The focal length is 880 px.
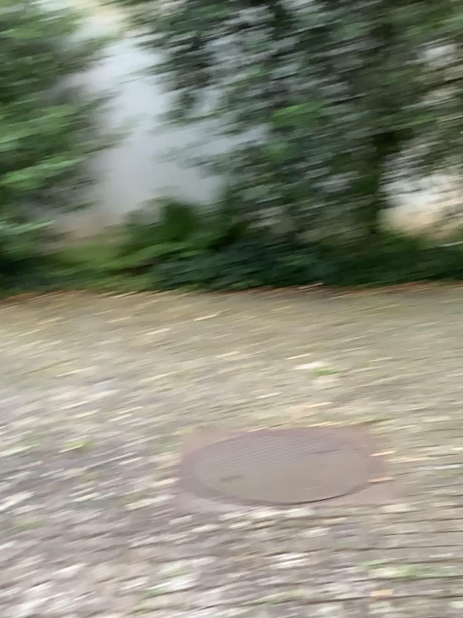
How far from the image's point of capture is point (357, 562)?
2.86 meters

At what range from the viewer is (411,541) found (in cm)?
298

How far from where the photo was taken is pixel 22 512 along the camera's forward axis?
11.1 feet

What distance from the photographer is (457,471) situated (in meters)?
3.56

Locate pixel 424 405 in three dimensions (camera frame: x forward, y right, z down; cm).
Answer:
(441, 98, 49)

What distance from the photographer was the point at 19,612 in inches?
105

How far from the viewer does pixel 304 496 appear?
11.2ft

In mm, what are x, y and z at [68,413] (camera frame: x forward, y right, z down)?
(4553, -839, 539)

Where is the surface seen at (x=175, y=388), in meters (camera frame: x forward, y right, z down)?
(4.89, -0.31, 0.44)

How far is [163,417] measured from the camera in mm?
4424

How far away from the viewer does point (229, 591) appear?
272 centimetres

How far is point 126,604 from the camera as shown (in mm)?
2689
